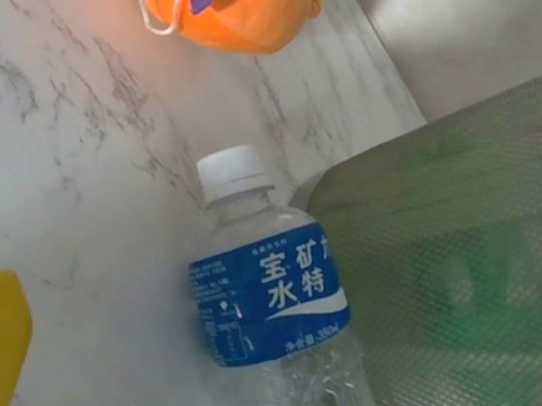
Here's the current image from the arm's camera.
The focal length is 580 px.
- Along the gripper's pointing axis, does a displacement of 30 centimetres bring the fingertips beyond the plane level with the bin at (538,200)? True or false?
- true
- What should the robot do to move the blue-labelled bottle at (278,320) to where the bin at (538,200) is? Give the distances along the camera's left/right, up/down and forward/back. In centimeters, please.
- right by 11.0 centimetres, up by 4.6 centimetres and forward by 1.6 centimetres
